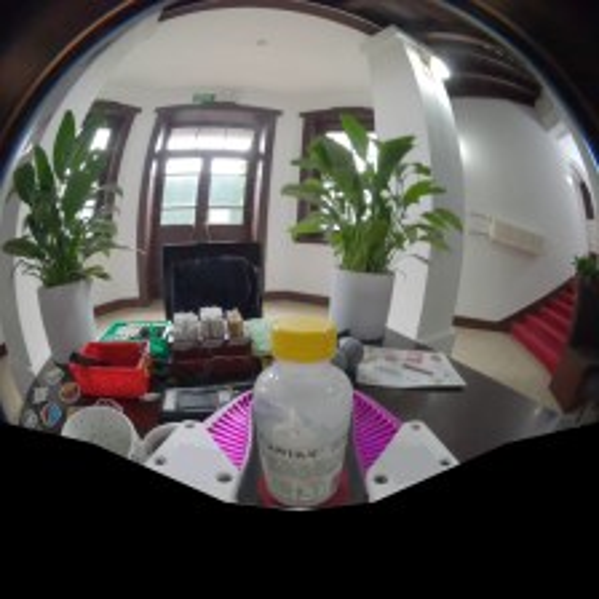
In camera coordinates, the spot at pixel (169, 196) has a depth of 2.8m.
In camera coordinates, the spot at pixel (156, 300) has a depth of 3.1m.
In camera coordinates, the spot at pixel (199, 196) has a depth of 3.0m.
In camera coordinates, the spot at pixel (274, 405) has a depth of 0.1m.
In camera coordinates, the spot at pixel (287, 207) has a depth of 3.2m.
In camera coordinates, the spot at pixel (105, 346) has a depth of 0.3m.
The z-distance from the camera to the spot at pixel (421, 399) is 0.3m.
